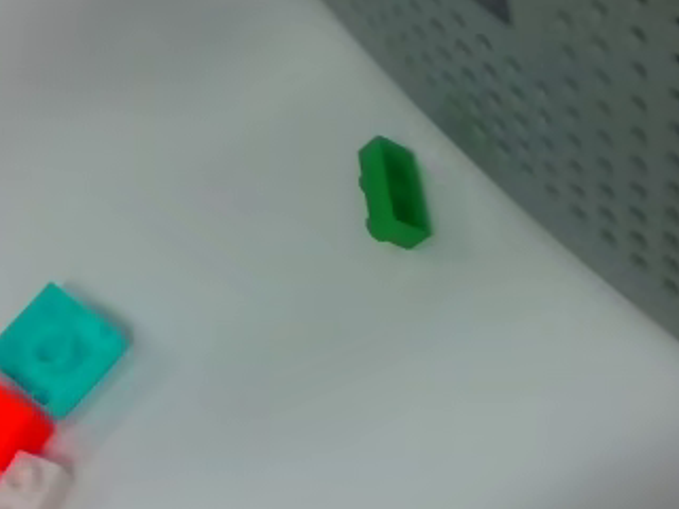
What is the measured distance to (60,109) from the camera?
0.44 m

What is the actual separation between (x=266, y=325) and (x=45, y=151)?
112 millimetres

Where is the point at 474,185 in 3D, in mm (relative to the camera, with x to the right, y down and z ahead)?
(40, -21, 386)

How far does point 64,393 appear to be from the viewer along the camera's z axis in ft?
1.22

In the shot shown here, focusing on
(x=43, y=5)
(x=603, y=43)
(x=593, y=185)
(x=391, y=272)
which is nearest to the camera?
(x=603, y=43)

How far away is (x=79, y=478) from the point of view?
1.202ft

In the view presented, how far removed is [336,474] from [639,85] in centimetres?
14.1

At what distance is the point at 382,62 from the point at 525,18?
11.8cm

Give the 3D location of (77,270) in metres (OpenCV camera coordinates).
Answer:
(-0.083, 0.005, 0.406)

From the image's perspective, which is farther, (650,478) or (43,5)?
(43,5)

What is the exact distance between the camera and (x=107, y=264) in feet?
1.33

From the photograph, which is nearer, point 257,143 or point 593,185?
point 593,185

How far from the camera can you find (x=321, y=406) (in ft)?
1.18

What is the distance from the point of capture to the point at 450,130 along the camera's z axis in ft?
1.25

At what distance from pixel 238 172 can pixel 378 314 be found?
0.240ft

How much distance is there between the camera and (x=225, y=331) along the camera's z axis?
0.38m

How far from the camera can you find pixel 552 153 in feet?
1.05

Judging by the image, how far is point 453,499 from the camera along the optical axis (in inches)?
13.29

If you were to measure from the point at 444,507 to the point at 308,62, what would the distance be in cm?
16.3

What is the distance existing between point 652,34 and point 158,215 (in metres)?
0.20

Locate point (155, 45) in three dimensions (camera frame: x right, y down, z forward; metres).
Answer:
(-0.064, -0.073, 0.448)

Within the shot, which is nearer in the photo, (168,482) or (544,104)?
(544,104)

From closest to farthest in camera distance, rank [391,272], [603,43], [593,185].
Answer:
[603,43]
[593,185]
[391,272]
